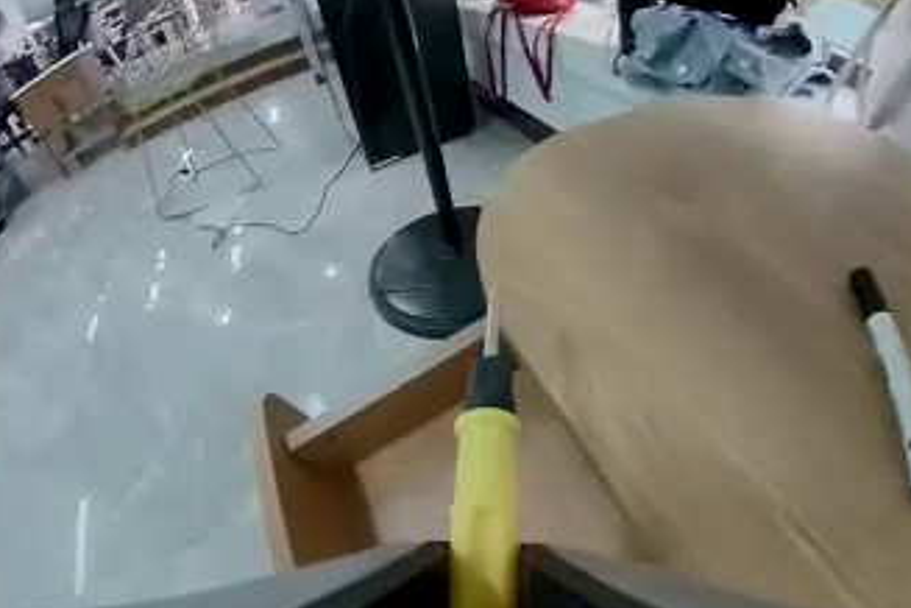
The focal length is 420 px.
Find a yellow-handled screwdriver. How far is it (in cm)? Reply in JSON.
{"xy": [483, 553], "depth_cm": 10.4}
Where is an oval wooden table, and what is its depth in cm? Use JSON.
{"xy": [722, 333], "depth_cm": 20.9}
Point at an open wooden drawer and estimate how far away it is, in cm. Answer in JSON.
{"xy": [388, 447], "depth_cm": 32.4}
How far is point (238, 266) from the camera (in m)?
1.074
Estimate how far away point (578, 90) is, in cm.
92.0
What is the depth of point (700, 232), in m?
0.262
